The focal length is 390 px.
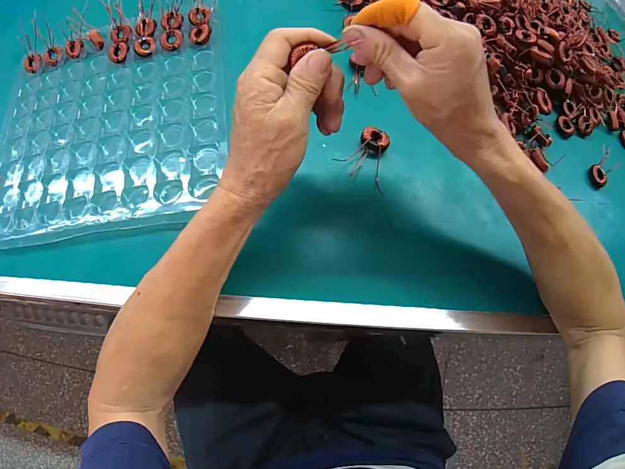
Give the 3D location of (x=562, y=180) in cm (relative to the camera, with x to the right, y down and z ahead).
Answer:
(30.2, -7.2, 39.2)

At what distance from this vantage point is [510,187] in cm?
26.1

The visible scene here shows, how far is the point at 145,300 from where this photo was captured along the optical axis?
0.887 feet

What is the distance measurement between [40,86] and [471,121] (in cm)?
48.2

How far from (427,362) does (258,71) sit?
0.438 meters

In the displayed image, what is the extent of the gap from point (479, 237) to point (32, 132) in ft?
1.664

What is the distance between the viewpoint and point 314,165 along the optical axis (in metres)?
0.380

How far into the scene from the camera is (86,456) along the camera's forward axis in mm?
218

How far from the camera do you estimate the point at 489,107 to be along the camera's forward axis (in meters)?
0.235

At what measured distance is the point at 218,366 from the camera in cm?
49.1

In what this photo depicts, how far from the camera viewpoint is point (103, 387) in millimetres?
258

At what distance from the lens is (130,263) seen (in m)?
0.347

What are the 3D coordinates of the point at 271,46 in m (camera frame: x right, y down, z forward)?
(-0.022, -0.128, 0.242)

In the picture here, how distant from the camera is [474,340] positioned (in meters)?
1.054

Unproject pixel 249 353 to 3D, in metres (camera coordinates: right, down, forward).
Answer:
(-0.084, 0.163, 0.514)

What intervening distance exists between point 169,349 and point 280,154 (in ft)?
0.545

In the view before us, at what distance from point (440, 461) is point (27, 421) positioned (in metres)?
1.183
